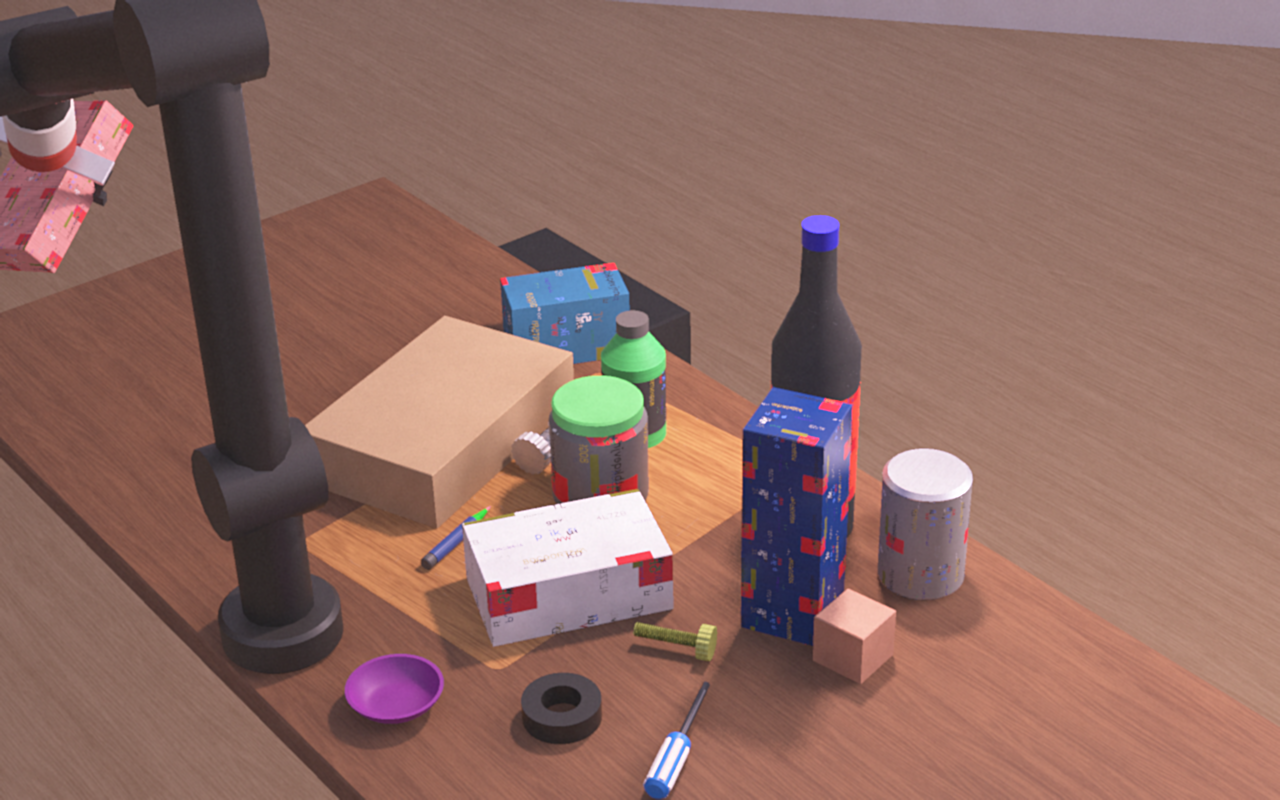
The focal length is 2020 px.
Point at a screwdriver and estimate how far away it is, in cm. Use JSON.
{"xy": [673, 753], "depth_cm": 153.1}
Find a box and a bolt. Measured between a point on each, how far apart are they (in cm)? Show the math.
Box: at (793, 512), depth ≈ 160.1 cm
Bolt: at (682, 638), depth ≈ 165.0 cm
Offset in the image plane ≈ 13.7 cm
Depth offset = 165.0 - 160.1 = 4.9 cm
Distance = √(offset in the image plane² + depth offset²) = √(13.7² + 4.9²) = 14.5 cm
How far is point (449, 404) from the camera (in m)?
1.875
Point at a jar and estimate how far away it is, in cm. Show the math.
Location: (598, 439)
Edge pixels: (595, 376), (601, 495)
Size in the image = √((601 - 595)² + (495 - 376)²) = 119 px
Real size ≈ 10.8 cm
Depth = focal length · real size / size in the image = 2020 · 10.8 / 119 = 183.3 cm
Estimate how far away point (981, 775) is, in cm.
153.4
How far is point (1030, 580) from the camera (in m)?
1.733
